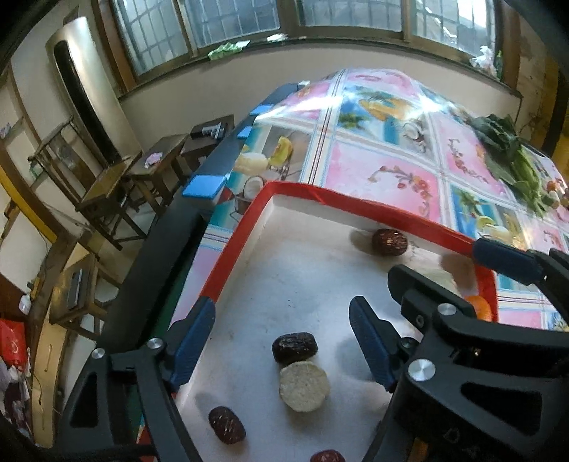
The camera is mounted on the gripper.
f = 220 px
the dark wrinkled date @ x=294, y=347 distance from viewpoint:
0.107 m
shallower of the red-rimmed tray @ x=313, y=194 and the pale round slice @ x=303, y=386:
the pale round slice
closer one (the surface at x=143, y=216, the surface at x=224, y=116):
the surface at x=224, y=116
the surface at x=196, y=71 range from camera:
0.883 m
closer to camera (the surface at x=357, y=354 vs the surface at x=404, y=220):
the surface at x=357, y=354
the surface at x=238, y=422 camera depth:
0.090 m
the surface at x=436, y=306 depth estimate:
0.066 m
